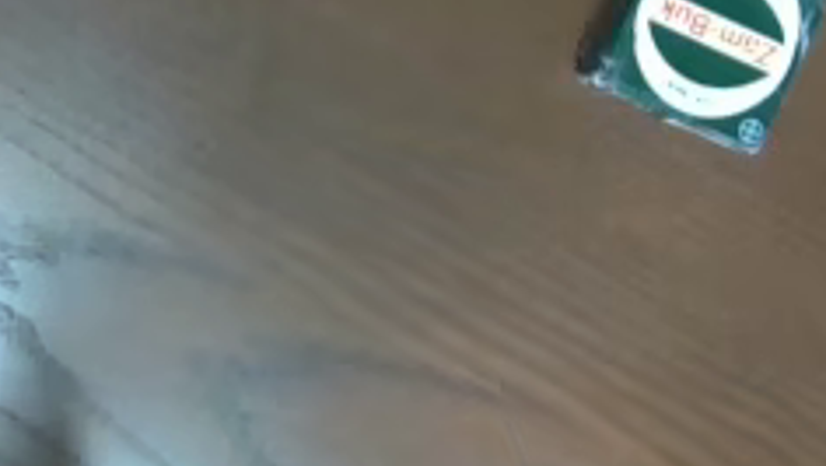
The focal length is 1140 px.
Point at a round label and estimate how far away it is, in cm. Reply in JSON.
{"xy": [715, 15], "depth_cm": 36.2}
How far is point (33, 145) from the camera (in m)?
0.375
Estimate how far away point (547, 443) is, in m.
0.403
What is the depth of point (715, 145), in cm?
39.5
